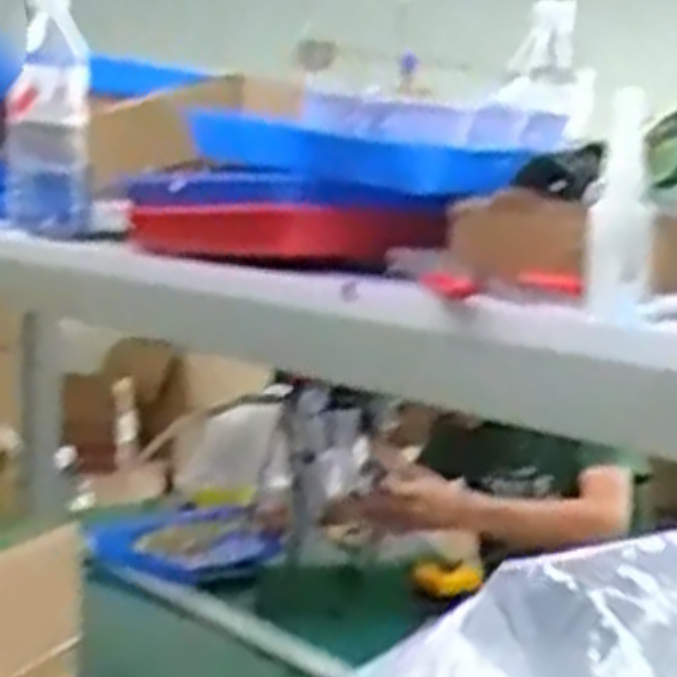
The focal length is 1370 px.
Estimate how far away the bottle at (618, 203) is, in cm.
69.6
